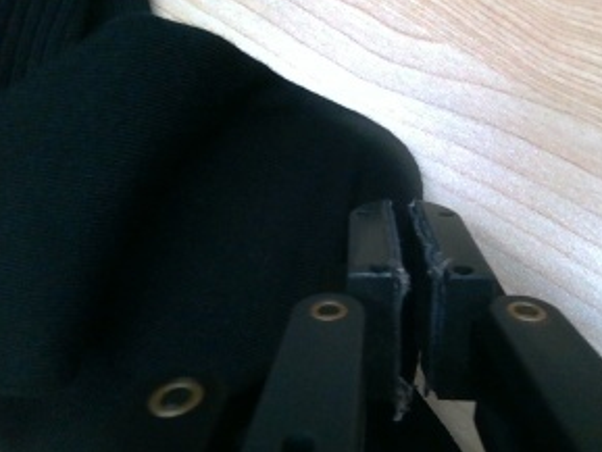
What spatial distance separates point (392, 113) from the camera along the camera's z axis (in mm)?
122

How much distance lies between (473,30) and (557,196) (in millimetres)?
54

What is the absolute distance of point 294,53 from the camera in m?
0.13

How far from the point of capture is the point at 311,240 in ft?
0.32

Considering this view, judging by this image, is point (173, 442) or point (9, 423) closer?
point (173, 442)

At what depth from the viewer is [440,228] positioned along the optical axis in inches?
3.33

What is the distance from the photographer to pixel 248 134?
111 millimetres

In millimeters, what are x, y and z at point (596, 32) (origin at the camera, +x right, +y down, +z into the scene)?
(83, -55, 117)

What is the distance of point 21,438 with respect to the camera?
96 millimetres

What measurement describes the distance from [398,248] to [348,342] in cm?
2.4

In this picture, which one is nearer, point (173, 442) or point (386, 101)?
point (173, 442)

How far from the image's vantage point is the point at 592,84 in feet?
0.37

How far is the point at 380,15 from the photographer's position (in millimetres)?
131

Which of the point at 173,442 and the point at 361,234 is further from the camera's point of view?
the point at 361,234

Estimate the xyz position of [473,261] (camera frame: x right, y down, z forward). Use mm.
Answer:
(30, 6, 75)

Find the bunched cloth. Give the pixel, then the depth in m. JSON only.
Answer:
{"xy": [123, 198], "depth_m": 0.102}

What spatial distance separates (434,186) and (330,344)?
0.199ft

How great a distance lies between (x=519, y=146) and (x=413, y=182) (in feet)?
0.11
